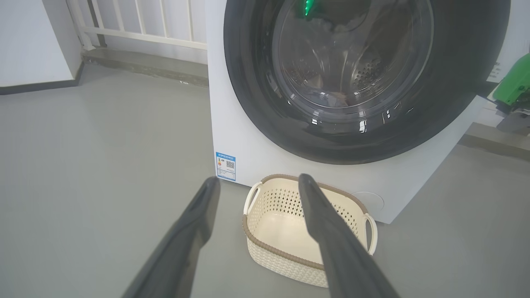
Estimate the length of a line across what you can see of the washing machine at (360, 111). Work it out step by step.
Physical size ≈ 60.4 cm
Edges: (211, 111), (478, 111)
Size in pixels = 478 − 211 = 267 px
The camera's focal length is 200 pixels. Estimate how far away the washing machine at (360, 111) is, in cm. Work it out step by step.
Distance from the camera = focal length × physical size / size in pixels = 200 × 60.4 / 267 = 45.2 cm
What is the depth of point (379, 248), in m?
0.589
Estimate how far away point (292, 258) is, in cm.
40.0
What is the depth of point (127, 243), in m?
0.528
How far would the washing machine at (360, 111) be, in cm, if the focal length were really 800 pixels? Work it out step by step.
Distance from the camera = focal length × physical size / size in pixels = 800 × 60.4 / 267 = 181.0 cm
